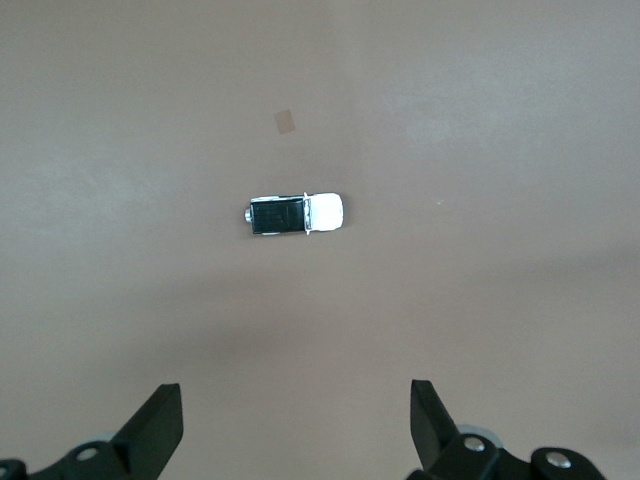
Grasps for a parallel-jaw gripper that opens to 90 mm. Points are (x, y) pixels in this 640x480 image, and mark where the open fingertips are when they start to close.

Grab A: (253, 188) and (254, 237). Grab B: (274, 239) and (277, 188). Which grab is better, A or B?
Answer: B

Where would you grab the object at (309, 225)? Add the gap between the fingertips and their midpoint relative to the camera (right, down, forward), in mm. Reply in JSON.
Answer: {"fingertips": [[294, 189], [295, 237]], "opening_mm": 68, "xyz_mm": [-39, -44, 552]}

